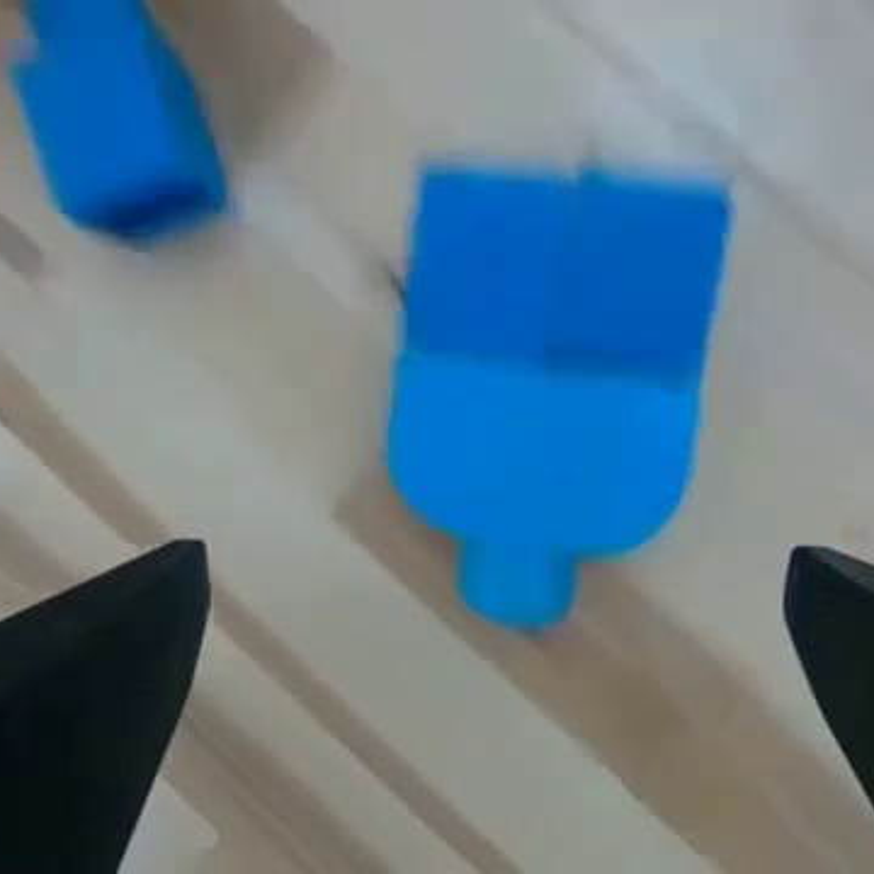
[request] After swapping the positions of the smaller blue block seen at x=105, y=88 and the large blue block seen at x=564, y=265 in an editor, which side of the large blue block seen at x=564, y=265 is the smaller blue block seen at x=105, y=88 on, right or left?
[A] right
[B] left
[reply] A
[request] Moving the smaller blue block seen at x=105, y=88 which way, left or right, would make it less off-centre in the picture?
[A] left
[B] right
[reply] B
